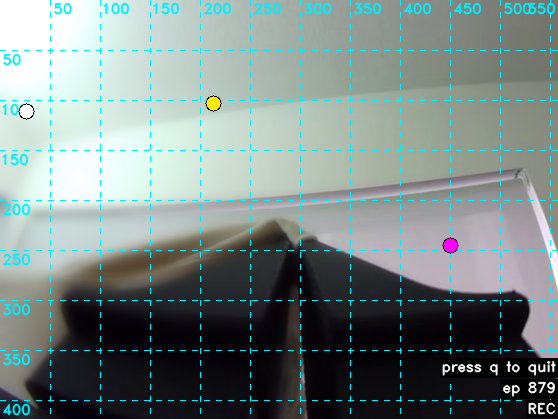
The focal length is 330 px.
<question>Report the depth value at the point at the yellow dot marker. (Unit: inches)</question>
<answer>approximately 42.8 in</answer>
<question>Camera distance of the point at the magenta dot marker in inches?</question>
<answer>approximately 29.5 in</answer>
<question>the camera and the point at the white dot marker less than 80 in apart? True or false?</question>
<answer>true</answer>
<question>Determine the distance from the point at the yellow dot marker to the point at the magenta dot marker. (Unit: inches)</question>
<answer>approximately 34.4 in</answer>
